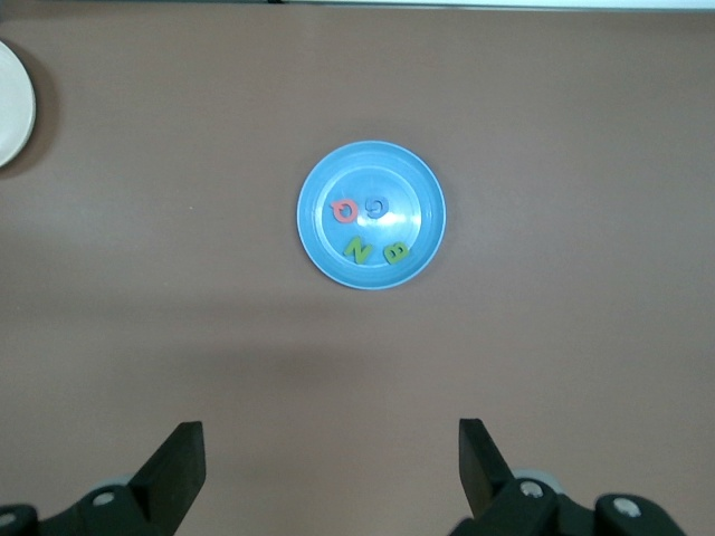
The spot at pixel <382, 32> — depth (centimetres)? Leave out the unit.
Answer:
59.3
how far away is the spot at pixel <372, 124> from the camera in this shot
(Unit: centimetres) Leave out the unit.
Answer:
59.7
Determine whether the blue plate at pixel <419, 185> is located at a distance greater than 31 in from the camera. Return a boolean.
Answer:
False
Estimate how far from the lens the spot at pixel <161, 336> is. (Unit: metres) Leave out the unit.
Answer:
0.611
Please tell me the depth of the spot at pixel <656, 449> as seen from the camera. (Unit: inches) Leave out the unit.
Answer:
23.7
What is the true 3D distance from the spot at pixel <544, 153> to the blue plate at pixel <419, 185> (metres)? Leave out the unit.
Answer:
0.181
